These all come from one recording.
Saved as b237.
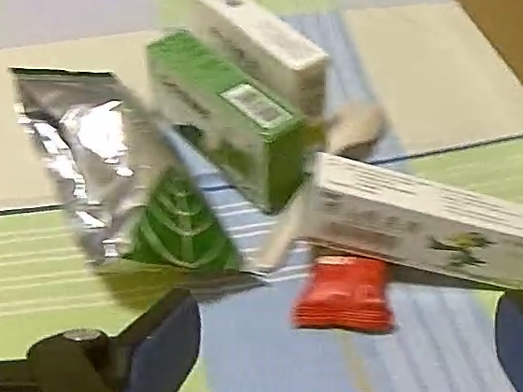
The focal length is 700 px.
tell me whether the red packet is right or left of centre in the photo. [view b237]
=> right
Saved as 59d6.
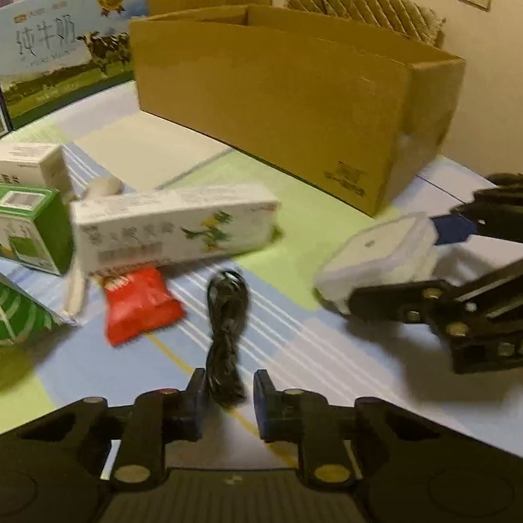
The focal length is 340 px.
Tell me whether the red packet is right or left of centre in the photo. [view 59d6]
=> left
